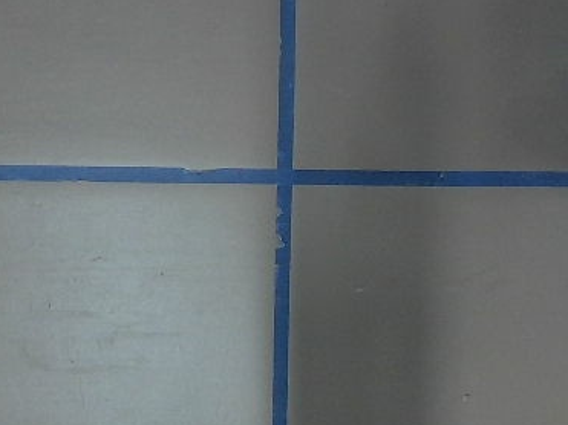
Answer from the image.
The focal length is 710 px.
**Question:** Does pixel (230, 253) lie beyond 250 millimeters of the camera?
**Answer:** yes

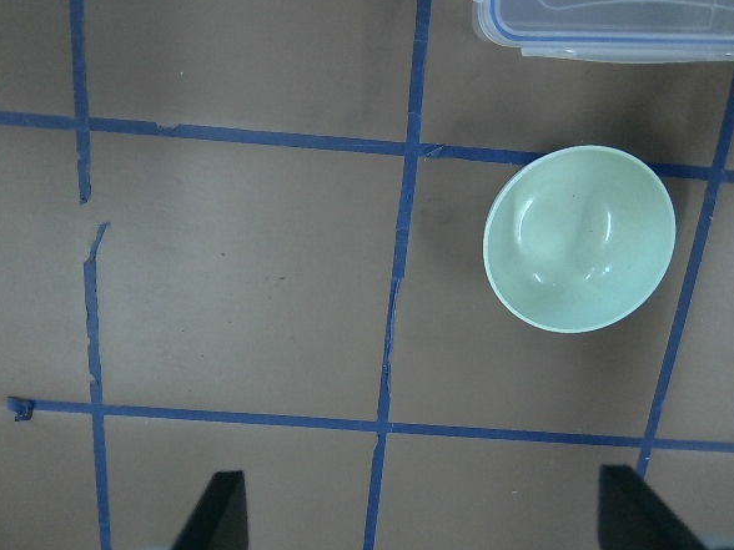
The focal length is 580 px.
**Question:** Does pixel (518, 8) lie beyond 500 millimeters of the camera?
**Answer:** no

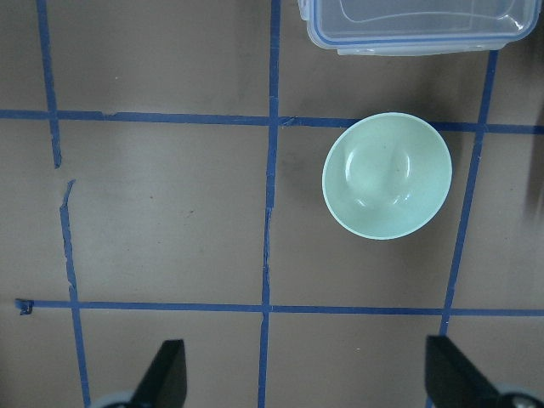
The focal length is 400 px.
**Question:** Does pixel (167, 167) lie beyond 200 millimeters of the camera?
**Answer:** yes

